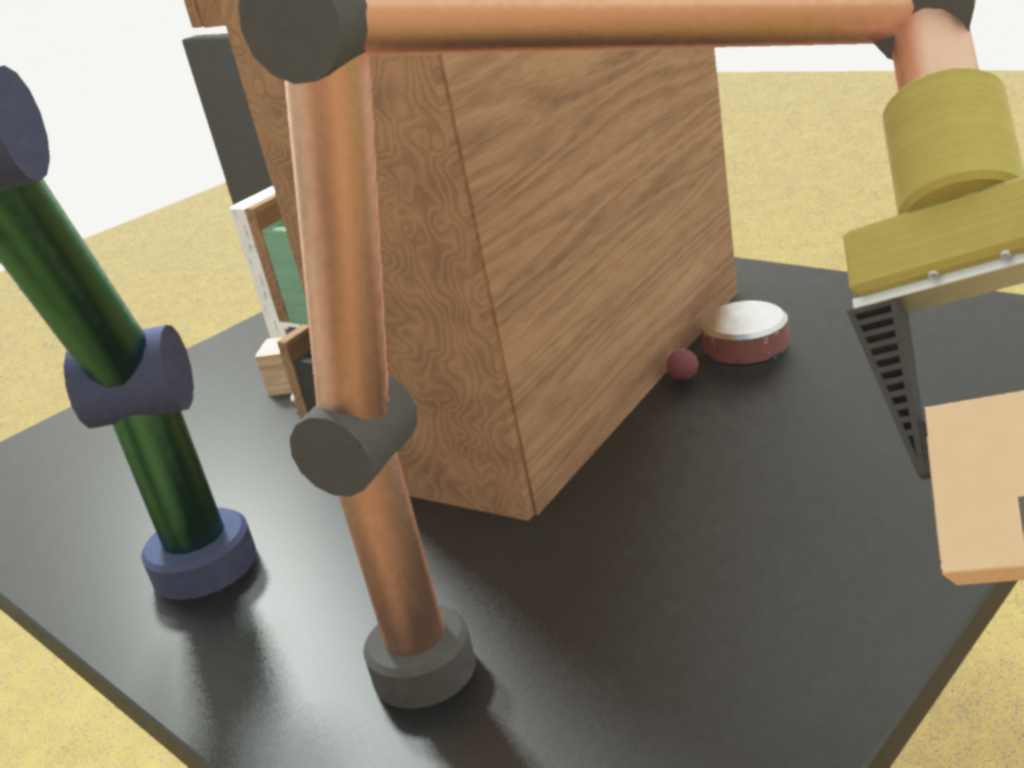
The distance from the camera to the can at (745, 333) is 1.021 m.
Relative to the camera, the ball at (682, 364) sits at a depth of 1.016 m.
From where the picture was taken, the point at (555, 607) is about 0.766 m away.
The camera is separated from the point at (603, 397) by 0.950 m.
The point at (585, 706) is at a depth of 0.674 m.
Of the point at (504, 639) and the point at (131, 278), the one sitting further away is the point at (131, 278).
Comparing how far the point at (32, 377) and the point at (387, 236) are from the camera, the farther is the point at (32, 377).
